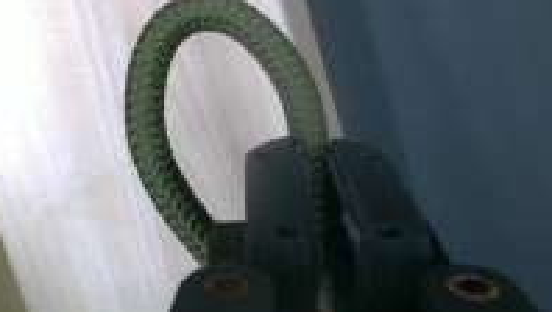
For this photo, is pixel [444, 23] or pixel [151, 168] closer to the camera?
pixel [151, 168]
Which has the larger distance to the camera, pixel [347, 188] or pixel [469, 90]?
pixel [469, 90]
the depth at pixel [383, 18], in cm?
19.8
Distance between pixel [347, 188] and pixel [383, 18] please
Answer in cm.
11.9
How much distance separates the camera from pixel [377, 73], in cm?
20.1
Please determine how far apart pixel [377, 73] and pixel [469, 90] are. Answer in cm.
3.0
